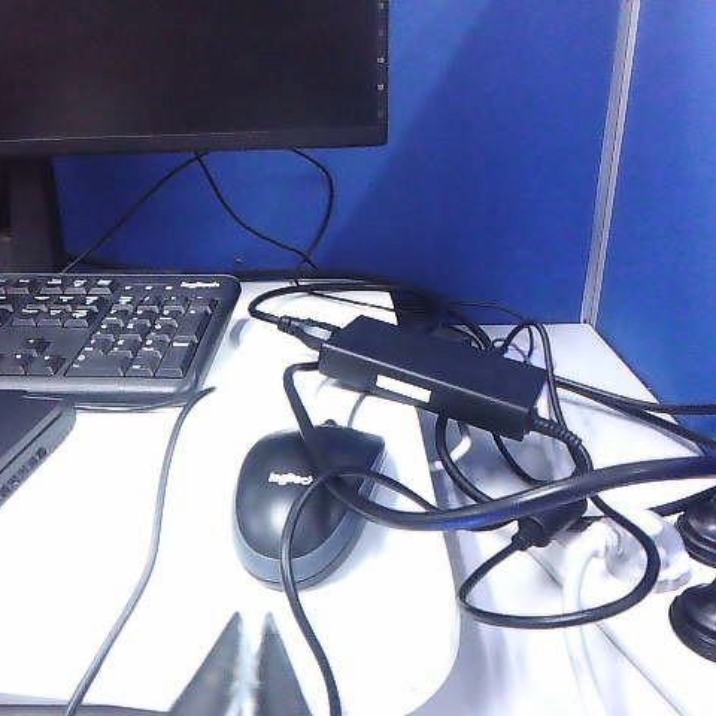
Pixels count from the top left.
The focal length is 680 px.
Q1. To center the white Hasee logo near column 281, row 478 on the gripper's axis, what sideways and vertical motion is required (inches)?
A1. 0.3 inches to the left and 4.2 inches down

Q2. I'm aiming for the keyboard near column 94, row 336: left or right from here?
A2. Left

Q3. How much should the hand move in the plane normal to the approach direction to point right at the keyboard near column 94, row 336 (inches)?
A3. 5.7 inches to the left and 5.7 inches down

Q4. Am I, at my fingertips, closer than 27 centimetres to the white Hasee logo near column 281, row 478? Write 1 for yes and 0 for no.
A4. 1

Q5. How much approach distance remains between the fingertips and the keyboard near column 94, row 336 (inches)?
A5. 12.9 inches

